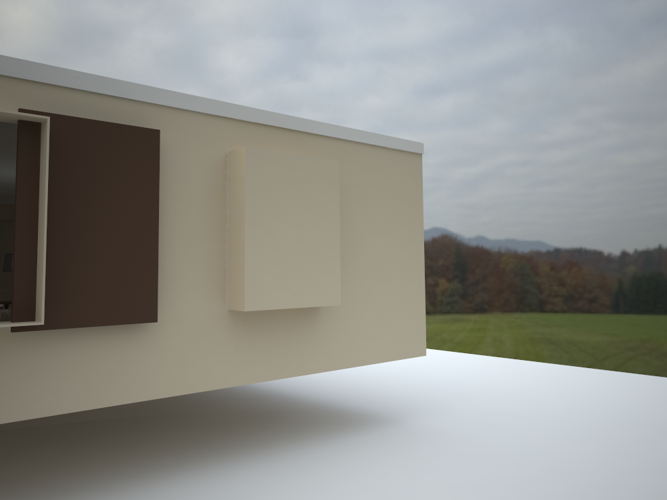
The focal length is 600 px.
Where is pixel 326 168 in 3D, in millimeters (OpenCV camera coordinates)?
(-66, -751, 5511)

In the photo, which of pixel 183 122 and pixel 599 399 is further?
pixel 599 399

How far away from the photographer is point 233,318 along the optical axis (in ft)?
16.8

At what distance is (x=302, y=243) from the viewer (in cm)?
530

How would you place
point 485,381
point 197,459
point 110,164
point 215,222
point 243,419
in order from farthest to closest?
point 485,381
point 243,419
point 197,459
point 215,222
point 110,164

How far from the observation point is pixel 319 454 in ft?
18.4

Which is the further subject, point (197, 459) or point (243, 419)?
point (243, 419)

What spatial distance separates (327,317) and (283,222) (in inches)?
46.4

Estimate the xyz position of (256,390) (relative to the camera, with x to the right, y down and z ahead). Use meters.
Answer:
(-1.09, 1.98, 8.58)

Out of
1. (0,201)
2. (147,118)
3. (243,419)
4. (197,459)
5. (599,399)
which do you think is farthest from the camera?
(0,201)

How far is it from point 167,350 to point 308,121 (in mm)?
2494

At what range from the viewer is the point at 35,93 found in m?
4.11

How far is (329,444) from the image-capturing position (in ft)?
19.4

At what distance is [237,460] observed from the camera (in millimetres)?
5461

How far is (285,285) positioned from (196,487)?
5.70 ft

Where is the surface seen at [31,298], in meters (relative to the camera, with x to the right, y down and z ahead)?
(-1.99, 0.32, 3.96)

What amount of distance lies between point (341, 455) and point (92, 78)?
12.6 ft

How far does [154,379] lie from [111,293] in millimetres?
789

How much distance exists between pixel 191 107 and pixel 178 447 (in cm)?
324

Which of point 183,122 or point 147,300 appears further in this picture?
point 183,122

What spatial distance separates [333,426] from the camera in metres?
6.58

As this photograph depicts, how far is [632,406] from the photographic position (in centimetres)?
740

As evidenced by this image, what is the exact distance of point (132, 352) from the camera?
4541 mm
